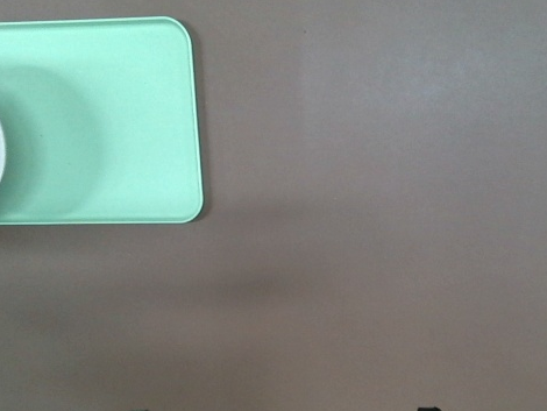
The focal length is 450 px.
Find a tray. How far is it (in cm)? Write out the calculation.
Pixel: (93, 97)
Endpoints: (67, 21), (74, 222)
Size in the image = √((74 - 67)² + (222 - 21)²) = 201 px
True size ≈ 26.7 cm
Distance from the camera = focal length × true size / size in the image = 450 × 26.7 / 201 = 59.8 cm
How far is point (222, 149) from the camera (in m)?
0.61
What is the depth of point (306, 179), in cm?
61.0
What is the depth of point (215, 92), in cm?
58.9
